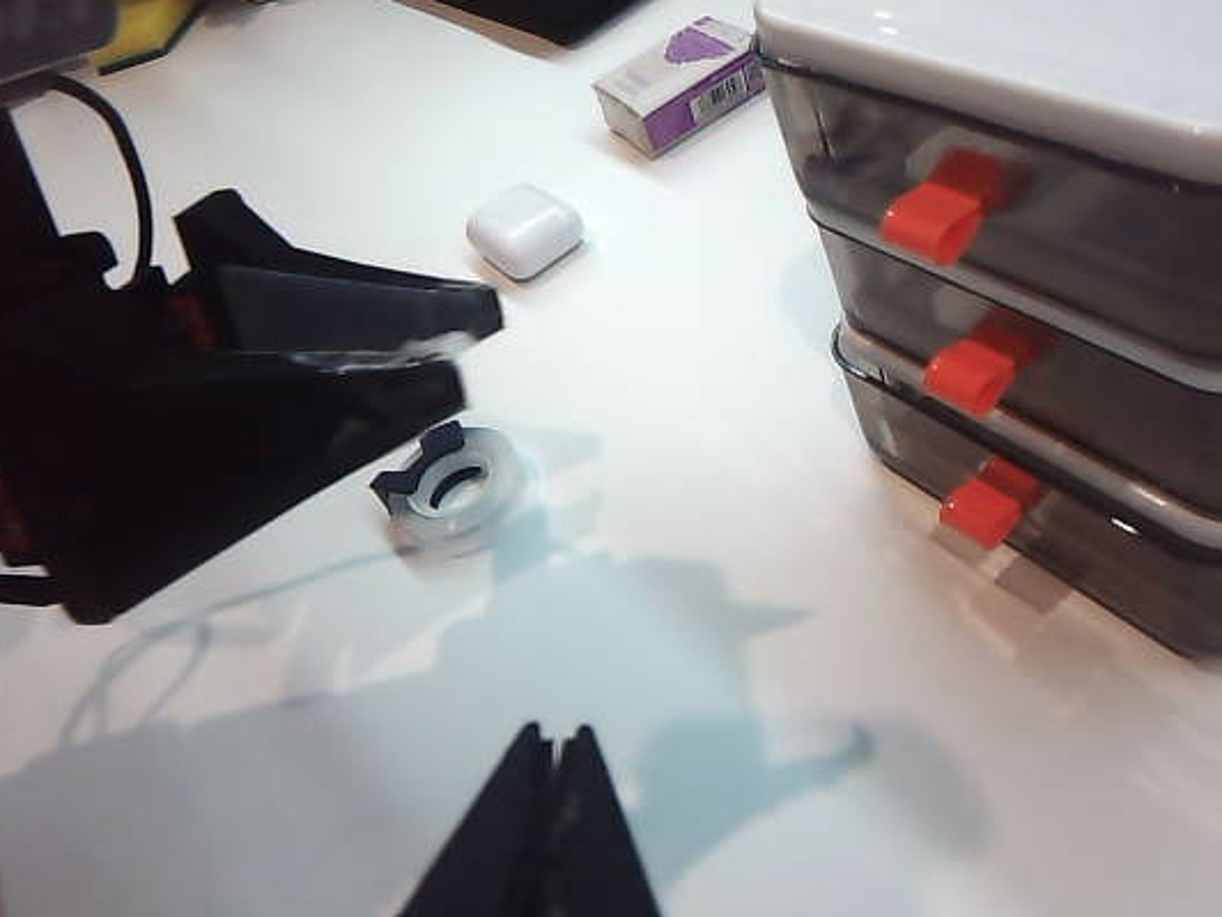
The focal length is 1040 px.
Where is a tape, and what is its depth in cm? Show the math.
Location: (455, 486)
Opposite edges: (386, 509), (521, 464)
Apparent span = sqrt((521 - 386)**2 + (509 - 464)**2) = 142 px
True span ~ 5.1 cm
Depth = focal length * true span / apparent span = 1040 * 5.1 / 142 = 37.4 cm
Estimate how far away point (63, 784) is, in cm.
35.5
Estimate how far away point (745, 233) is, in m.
0.454
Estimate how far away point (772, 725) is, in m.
0.290
